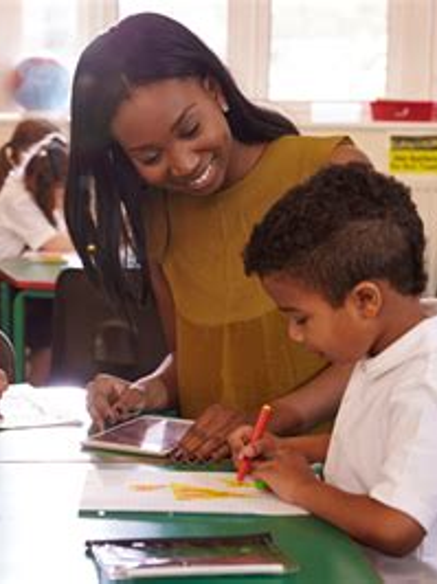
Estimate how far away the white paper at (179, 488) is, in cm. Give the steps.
Opposite edges: (78, 509), (307, 512)
Real size ≈ 29.0 cm
Size in the image = √((307 - 78)² + (512 - 509)²) = 229 px
Focal length ≈ 1390 px
Depth = focal length · real size / size in the image = 1390 · 29.0 / 229 = 176.0 cm
